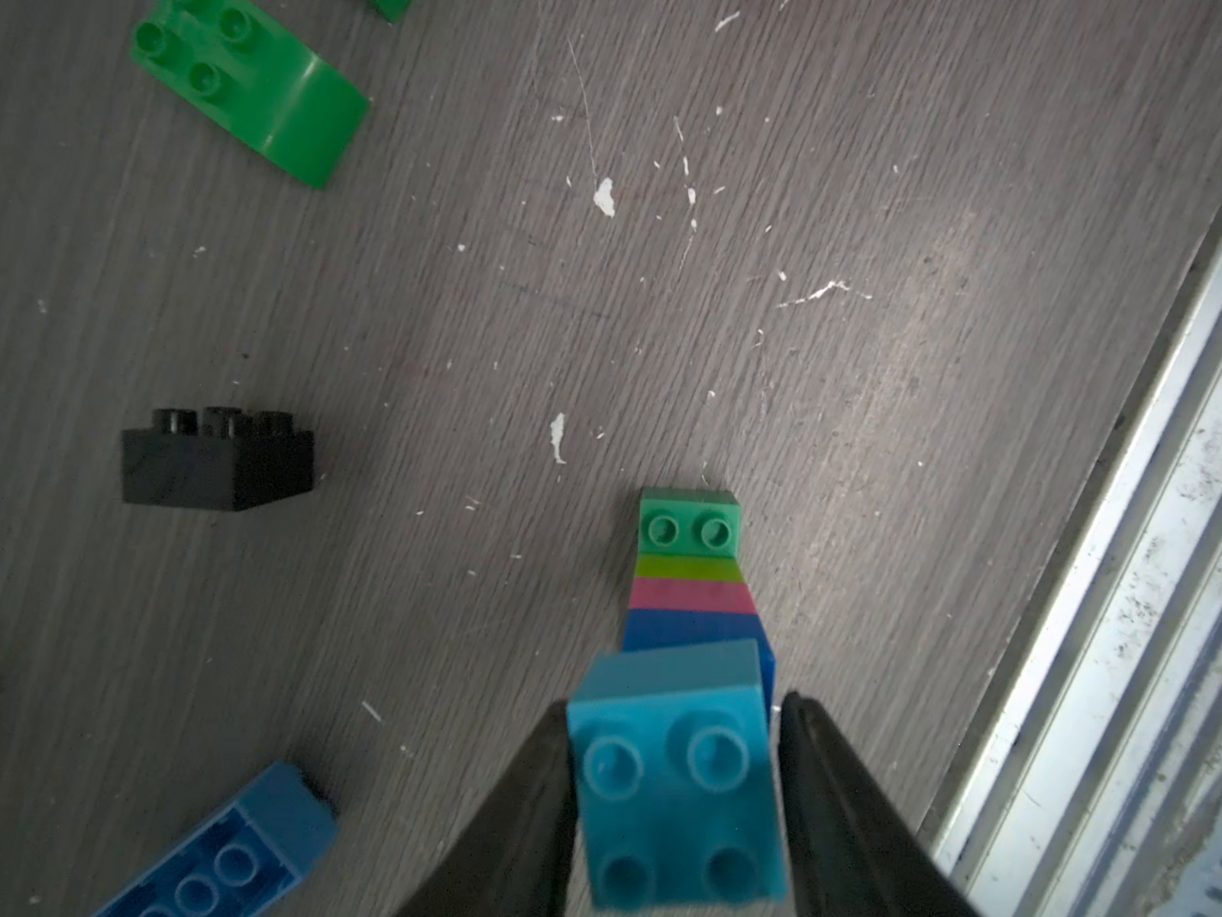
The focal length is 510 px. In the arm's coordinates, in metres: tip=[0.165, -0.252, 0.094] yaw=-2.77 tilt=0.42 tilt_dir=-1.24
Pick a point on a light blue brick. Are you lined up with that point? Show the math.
Light blue brick: pixel (676, 778)
Spot straight below the gripper: (675, 731)
Offset right in the picture ≈ 0.000 m
Offset up in the picture ≈ 0.004 m
Picture right, in the arm's axes = (cos(yaw), sin(yaw)) = (cos(-2.77), sin(-2.77)) = (-0.932, -0.363)
Picture up, in the arm's axes = (-sin(yaw), cos(yaw)) = (0.363, -0.932)
Move = offset right * picture right + offset up * picture up = 0.000 * (-0.932, -0.363) + 0.004 * (0.363, -0.932) = (0.001, -0.004) m
New position = tip + move = (0.165, -0.252) + (0.001, -0.004) = (0.166, -0.256) m
Distance to move = sqrt(0.001^2 + (-0.004)^2) = 0.004 m
Lined up (within 0.02 m)? 0.004 < 0.02, so yes
